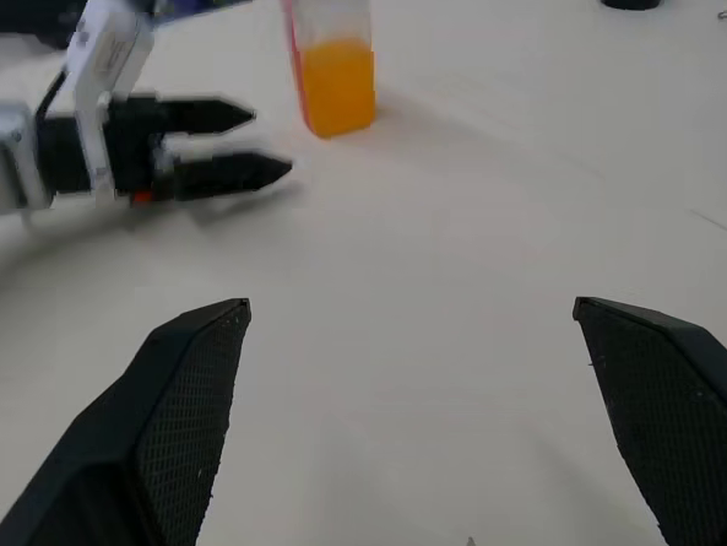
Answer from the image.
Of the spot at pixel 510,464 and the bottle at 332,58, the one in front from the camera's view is the spot at pixel 510,464.
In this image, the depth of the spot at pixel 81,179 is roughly 28.3 centimeters.
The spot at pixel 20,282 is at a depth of 28.8 centimeters.
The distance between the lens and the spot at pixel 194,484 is 7.1 centimeters.
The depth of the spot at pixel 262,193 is 33.1 centimeters.
